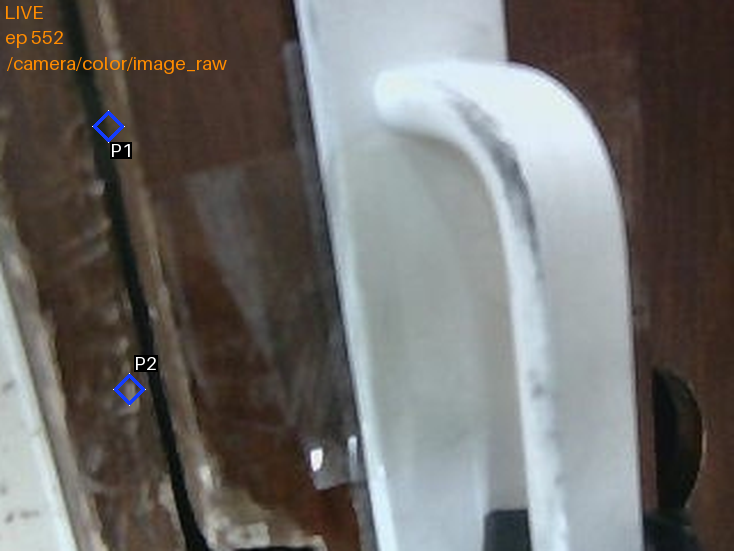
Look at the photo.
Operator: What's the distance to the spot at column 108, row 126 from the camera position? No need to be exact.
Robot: ~14 centimeters.
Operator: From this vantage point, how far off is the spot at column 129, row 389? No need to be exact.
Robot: ~14 centimeters.
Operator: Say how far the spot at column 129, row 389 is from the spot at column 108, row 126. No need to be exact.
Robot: ~3 centimeters.
